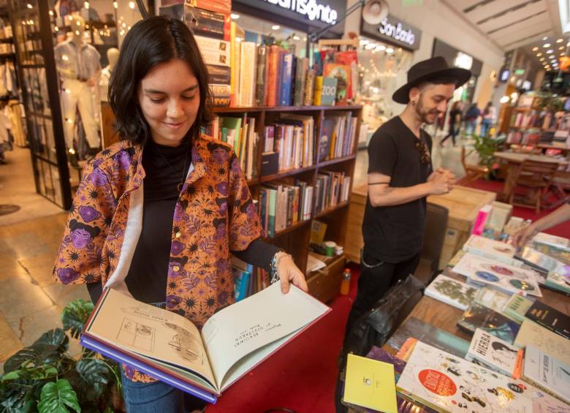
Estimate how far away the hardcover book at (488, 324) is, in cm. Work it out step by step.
Opposite edges: (463, 314), (516, 335)
Real size ≈ 20.0 cm
Size in the image = sqrt((516 - 463)^2 + (335 - 314)^2) = 57 px
Focal length ≈ 340 px
Depth = focal length * real size / size in the image = 340 * 20.0 / 57 = 119.3 cm
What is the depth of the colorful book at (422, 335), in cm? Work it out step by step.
Opposite edges: (390, 338), (469, 346)
Real size ≈ 26.2 cm
Size in the image = sqrt((469 - 390)^2 + (346 - 338)^2) = 79 px
Depth = focal length * real size / size in the image = 340 * 26.2 / 79 = 112.8 cm
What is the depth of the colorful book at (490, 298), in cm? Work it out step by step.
Opposite edges: (477, 292), (507, 304)
Real size ≈ 12.8 cm
Size in the image = sqrt((507 - 477)^2 + (304 - 292)^2) = 32 px
Depth = focal length * real size / size in the image = 340 * 12.8 / 32 = 136.0 cm
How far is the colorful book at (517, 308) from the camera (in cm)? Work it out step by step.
Opposite edges: (524, 296), (510, 319)
Real size ≈ 9.9 cm
Size in the image = sqrt((524 - 510)^2 + (319 - 296)^2) = 27 px
Depth = focal length * real size / size in the image = 340 * 9.9 / 27 = 124.7 cm
